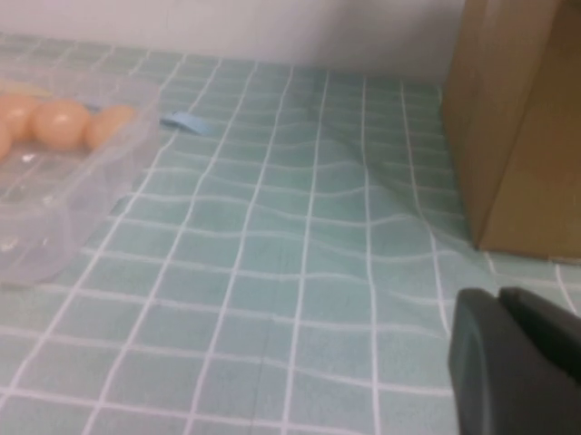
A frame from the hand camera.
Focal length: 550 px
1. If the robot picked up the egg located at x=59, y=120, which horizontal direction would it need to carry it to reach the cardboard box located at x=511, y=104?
right
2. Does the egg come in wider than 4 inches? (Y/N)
N
